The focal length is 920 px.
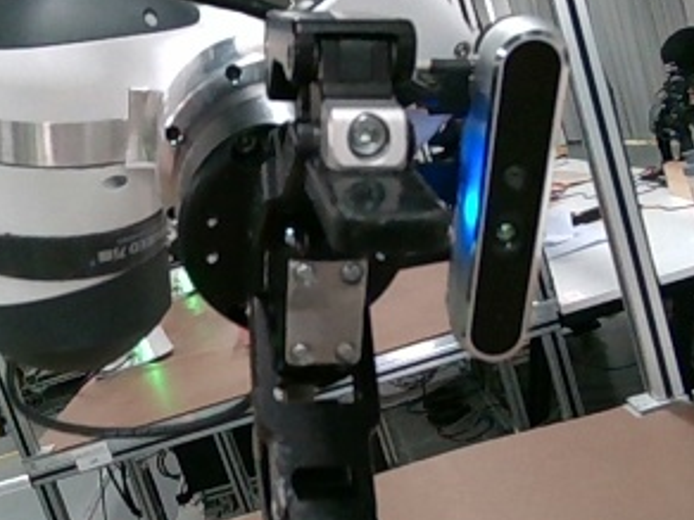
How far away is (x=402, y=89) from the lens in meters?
0.276

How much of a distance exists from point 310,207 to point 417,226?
2.56 inches

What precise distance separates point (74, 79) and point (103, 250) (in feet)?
0.247

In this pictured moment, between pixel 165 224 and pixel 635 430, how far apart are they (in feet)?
3.334

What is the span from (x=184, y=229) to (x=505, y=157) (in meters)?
0.117

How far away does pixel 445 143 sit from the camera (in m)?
0.302

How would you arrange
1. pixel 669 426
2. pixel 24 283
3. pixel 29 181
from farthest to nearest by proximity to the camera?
pixel 669 426 → pixel 24 283 → pixel 29 181

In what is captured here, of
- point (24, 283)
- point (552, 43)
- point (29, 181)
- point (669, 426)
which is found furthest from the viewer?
point (669, 426)

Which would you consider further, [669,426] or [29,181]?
[669,426]

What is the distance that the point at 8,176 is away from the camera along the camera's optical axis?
1.180 ft

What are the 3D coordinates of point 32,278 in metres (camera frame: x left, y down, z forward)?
(0.135, 0.008, 0.383)

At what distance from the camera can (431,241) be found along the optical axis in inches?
9.52

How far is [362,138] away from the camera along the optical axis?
0.252 m

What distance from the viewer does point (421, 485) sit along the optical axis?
1282mm

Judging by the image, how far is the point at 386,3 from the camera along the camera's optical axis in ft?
1.030

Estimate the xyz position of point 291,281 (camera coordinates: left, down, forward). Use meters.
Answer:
(0.020, 0.008, 0.320)

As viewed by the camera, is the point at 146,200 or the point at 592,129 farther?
the point at 592,129

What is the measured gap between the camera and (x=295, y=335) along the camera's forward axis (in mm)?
326

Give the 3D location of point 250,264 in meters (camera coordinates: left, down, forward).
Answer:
(0.036, 0.002, 0.337)

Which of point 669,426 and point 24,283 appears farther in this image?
point 669,426

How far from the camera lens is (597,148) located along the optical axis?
128.6 cm

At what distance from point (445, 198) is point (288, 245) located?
5.6cm

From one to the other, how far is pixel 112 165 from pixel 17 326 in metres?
0.090
